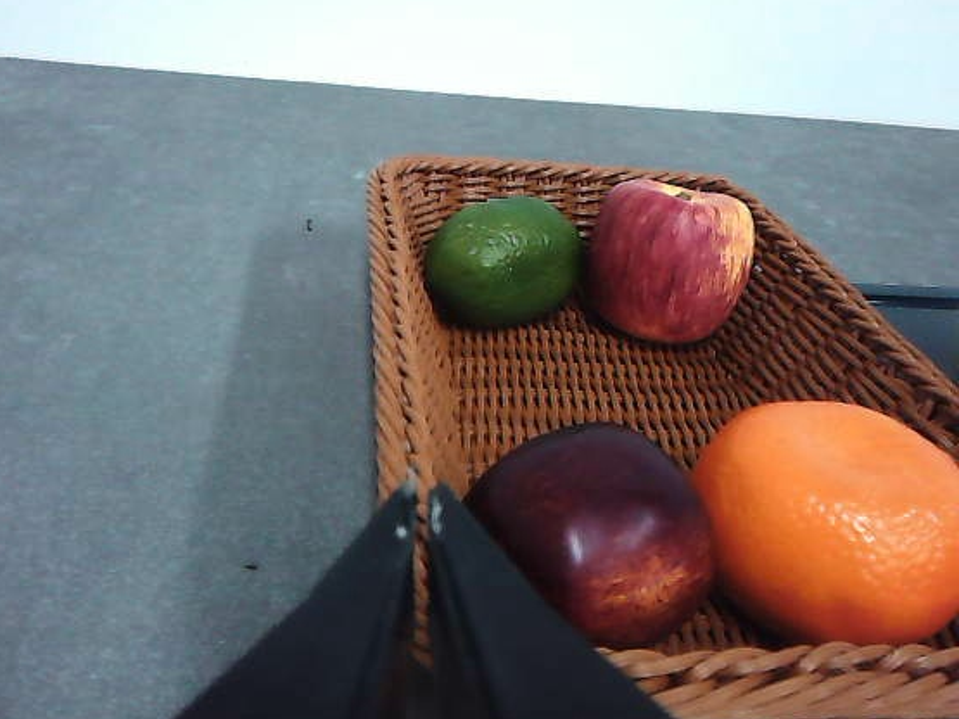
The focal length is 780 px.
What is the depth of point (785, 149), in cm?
67.4
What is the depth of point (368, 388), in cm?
34.0
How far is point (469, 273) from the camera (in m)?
0.336
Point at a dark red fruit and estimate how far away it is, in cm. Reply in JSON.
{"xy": [598, 531], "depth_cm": 19.5}
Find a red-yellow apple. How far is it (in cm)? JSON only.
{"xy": [671, 258], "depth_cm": 33.1}
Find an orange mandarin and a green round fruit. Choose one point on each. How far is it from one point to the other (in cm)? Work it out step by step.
Orange mandarin: pixel (835, 519), depth ~ 20.6 cm
Green round fruit: pixel (507, 258), depth ~ 33.5 cm
Gap in the image plane ~ 10.7 cm
Depth gap = 33.5 - 20.6 = 12.9 cm
Total distance = sqrt(gap in the image plane**2 + depth gap**2) = sqrt(10.7**2 + 12.9**2) = 16.8 cm
